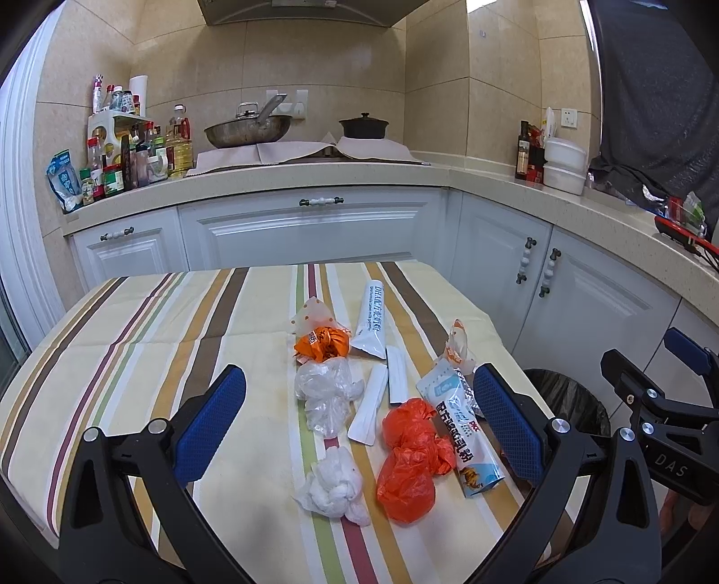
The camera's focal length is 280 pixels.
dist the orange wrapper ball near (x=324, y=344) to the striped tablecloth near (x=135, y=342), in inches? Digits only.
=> 11.0
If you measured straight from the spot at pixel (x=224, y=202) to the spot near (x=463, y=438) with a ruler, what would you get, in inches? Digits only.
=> 27.7
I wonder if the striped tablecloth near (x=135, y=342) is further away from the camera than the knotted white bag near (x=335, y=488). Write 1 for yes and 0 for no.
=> 1
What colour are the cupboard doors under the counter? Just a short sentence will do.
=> The cupboard doors are white.
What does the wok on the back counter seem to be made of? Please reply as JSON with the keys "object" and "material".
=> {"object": "wok", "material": "metal"}
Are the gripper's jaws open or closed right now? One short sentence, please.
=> The gripper's jaws are open.
